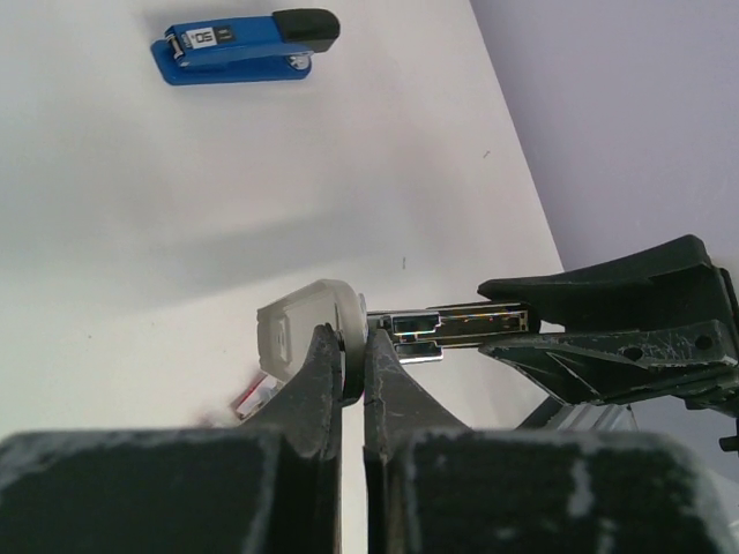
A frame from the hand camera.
Q: depth from camera for the spot at <530, 51>
Use cm. Return JSON.
A: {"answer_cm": 76.2}
Q: Tell me the distance from the viewpoint to the spot at <343, 357>. Use cm. Return JSON.
A: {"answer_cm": 11.5}
Q: how far the spot at <719, 81> from the spot at <647, 24>
Use cm. Return JSON.
A: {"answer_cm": 12.0}
Q: Is the spot at <168, 212> more than 83 cm from where the picture was taken? Return JSON.
A: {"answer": false}
Q: If you measured from the camera, would the spot at <293, 230> or the spot at <647, 24> be closer? Return JSON.
A: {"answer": "spot at <293, 230>"}
Q: the depth at the spot at <423, 155>? Use cm. Return JSON.
A: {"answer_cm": 56.5}
